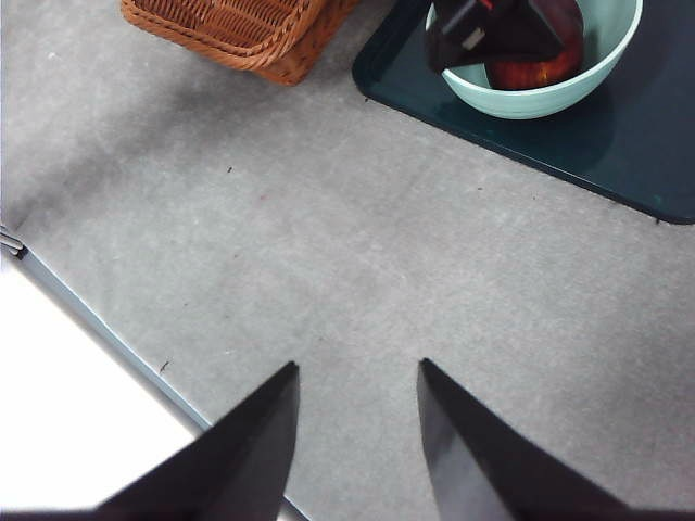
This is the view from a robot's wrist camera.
### Looking at this photo, would you say the spot at x=640, y=172 is nearer to the camera than the spot at x=187, y=277?
Yes.

### For the bowl located at x=543, y=92 and the spot at x=61, y=18, whose distance to the camera is larger?
The spot at x=61, y=18.

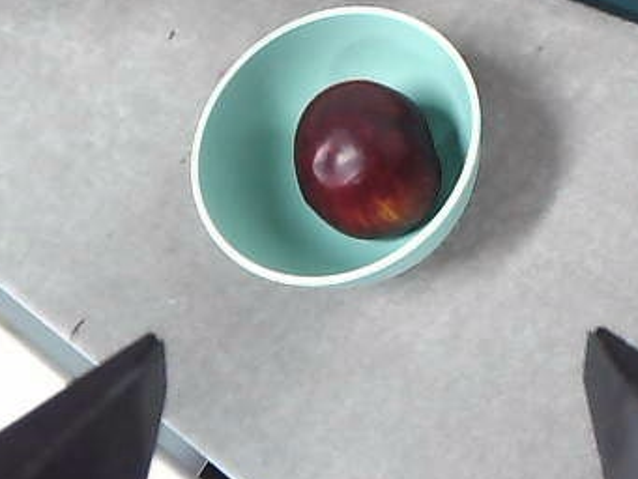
### Looking at this photo, would you say the plum located at x=363, y=161 is nearer to the camera than the bowl located at x=251, y=150?
Yes.

### For the spot at x=53, y=216 and the spot at x=435, y=126, whose distance to the camera is larger?
The spot at x=53, y=216.

